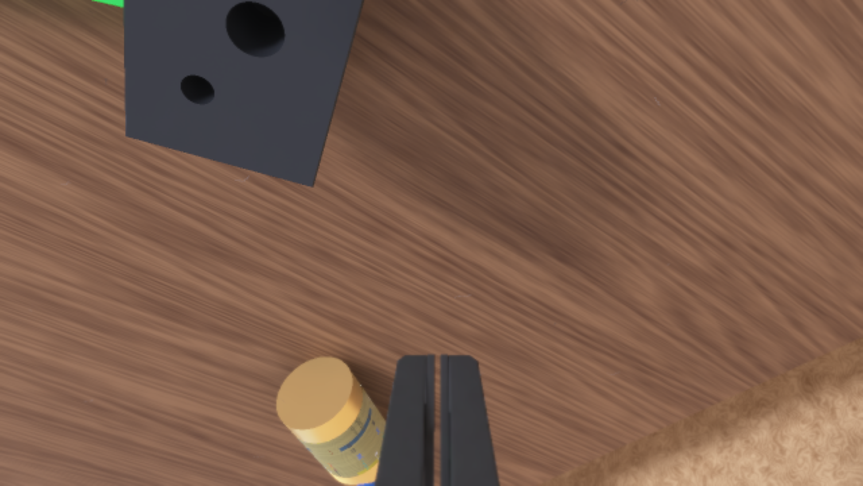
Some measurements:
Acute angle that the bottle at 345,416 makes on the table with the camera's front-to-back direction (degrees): 18
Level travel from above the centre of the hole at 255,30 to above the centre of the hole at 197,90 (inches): 0.9
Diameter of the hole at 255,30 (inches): 0.5
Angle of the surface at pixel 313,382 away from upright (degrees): 0
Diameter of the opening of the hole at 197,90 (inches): 0.3
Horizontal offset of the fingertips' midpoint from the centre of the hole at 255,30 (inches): 2.4
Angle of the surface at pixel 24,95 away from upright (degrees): 90
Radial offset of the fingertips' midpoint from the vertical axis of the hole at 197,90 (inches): 2.6
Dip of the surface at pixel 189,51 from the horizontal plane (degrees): 0
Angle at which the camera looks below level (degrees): 45
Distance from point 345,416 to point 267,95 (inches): 8.2
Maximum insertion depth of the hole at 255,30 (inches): 0.8
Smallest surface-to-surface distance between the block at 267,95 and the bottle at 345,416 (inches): 6.7
